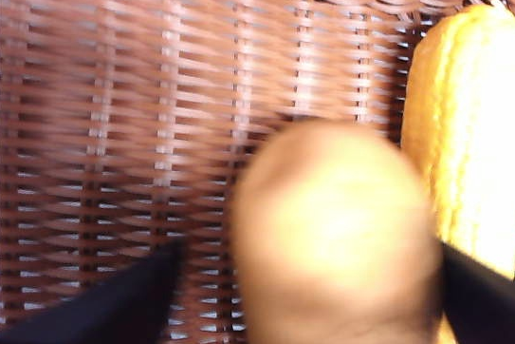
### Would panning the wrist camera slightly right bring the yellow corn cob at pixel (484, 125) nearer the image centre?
Yes.

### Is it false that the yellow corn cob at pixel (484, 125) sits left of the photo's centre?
Yes.

